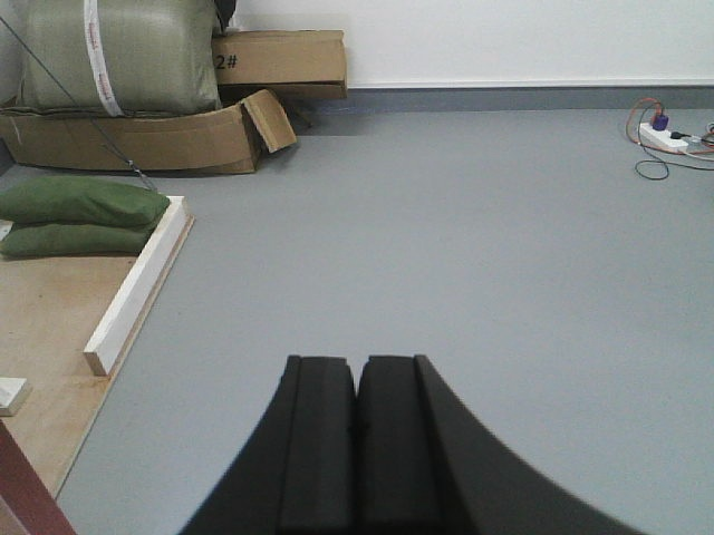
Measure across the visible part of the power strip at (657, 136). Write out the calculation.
Real span ≈ 18.7 cm
Endpoints: (640, 131), (687, 147)
Span in the image = √((687 - 640)² + (147 - 131)²) = 50 px
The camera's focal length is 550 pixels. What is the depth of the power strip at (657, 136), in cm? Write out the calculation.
Depth = focal length × real span / span in the image = 550 × 18.7 / 50 = 205.7 cm
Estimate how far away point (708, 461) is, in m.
1.098
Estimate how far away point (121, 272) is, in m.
1.604
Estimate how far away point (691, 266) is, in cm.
159.1
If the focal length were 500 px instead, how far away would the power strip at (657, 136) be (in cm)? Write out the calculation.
Depth = focal length × real span / span in the image = 500 × 18.7 / 50 = 187.0 cm
